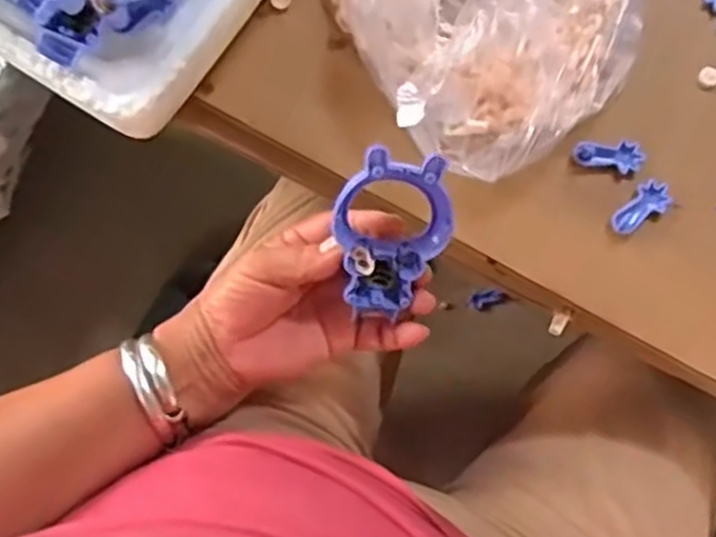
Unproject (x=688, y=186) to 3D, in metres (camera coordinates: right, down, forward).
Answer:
(0.192, -0.048, 0.447)

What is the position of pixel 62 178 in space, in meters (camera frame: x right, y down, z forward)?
(-0.341, -0.104, 0.886)

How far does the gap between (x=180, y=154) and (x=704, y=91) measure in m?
0.638

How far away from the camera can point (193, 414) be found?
0.411m

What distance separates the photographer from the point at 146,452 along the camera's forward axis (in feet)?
1.307

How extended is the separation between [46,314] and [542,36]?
0.735 metres

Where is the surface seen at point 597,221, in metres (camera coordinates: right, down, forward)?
(0.140, -0.027, 0.447)

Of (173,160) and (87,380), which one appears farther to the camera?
(173,160)

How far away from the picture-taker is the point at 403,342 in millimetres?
424

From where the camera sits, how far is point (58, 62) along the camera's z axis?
1.355ft

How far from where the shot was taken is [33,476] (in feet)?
1.194

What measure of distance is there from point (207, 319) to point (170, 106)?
124mm

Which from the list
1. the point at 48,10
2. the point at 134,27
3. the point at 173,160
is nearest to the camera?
the point at 48,10

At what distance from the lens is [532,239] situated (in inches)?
17.35

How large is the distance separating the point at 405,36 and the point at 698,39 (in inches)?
7.09

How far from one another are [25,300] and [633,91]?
749mm

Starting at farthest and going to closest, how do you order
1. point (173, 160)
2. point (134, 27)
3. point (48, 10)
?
point (173, 160)
point (134, 27)
point (48, 10)

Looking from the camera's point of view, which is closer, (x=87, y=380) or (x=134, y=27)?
(x=87, y=380)

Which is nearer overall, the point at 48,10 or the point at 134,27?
the point at 48,10

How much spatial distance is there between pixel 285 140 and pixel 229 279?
0.361 feet

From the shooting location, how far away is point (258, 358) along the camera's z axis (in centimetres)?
41.9

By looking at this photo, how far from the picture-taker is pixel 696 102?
46.1 cm

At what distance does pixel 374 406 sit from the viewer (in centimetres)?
52.3
